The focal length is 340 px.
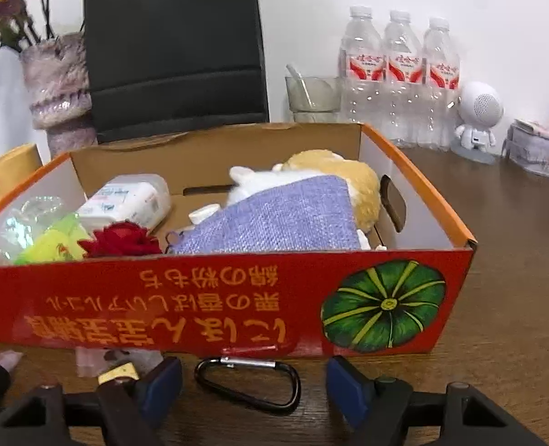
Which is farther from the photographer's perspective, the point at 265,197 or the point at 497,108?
the point at 497,108

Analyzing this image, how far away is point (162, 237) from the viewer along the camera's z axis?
0.281 meters

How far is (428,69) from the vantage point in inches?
17.28

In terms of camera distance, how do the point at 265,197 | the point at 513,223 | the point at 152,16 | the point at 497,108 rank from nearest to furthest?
the point at 265,197 → the point at 513,223 → the point at 152,16 → the point at 497,108

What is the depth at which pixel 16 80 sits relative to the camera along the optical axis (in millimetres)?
507

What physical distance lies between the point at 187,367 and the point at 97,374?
50 millimetres

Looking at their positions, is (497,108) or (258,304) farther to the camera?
(497,108)

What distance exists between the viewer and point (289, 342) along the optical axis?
0.155 m

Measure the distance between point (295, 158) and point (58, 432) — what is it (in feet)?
0.855

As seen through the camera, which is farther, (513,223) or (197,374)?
(513,223)

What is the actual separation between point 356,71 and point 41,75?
18.42 inches

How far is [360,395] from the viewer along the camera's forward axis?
8.8cm

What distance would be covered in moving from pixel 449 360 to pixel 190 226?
0.223 meters

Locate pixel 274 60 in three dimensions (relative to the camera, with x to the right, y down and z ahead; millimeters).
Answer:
(2, -264, 503)

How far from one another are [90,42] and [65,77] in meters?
0.072

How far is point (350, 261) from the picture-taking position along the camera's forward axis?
0.422 feet

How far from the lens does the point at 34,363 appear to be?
0.158 meters

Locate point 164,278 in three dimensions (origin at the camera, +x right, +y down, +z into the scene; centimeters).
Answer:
(-4.5, 2.2, 13.4)

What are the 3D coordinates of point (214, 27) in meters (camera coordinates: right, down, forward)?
(-0.071, -0.257, 0.380)

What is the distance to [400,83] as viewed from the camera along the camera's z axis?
1.490ft

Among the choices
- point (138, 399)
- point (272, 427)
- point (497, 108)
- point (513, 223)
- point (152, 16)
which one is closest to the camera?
point (138, 399)

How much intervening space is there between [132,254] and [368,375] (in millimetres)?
151

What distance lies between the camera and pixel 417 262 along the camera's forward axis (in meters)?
0.128
